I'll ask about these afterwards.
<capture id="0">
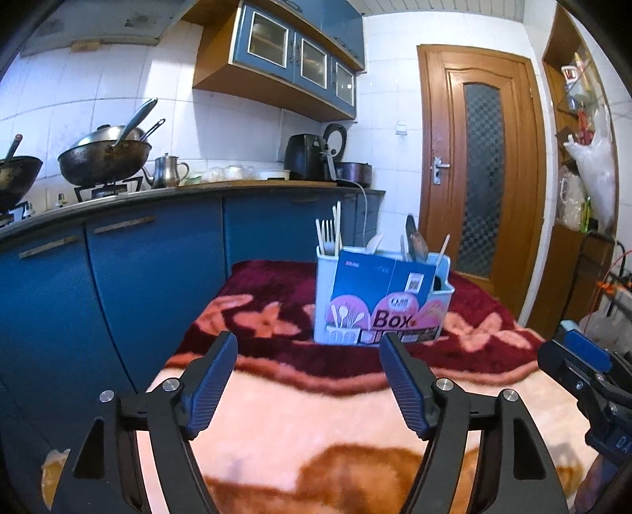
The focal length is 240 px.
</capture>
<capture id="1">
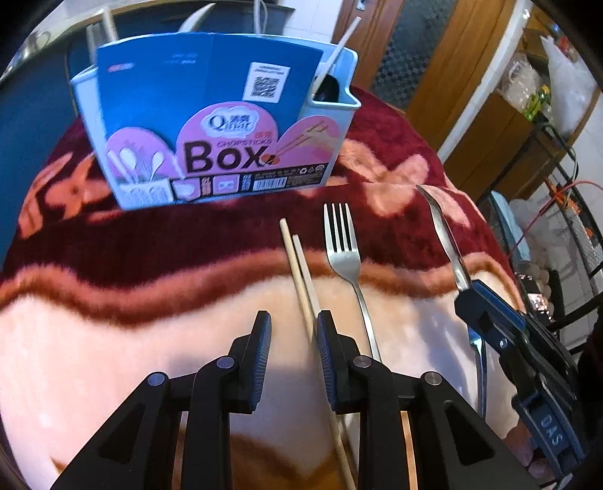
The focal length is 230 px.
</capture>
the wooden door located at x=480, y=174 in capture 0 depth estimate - 45.3 in
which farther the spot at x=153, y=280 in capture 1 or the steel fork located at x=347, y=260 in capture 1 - The steel fork located at x=347, y=260 in capture 1
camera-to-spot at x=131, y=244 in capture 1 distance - 5.1 in
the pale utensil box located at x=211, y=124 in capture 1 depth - 4.2 in
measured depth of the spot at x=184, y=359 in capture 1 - 4.2 in
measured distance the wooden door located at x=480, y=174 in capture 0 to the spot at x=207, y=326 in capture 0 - 62.9 in
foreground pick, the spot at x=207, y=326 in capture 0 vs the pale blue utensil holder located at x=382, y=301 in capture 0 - The pale blue utensil holder located at x=382, y=301 in capture 0
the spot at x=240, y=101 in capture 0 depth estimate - 41.9 in
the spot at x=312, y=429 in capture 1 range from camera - 3.9 in
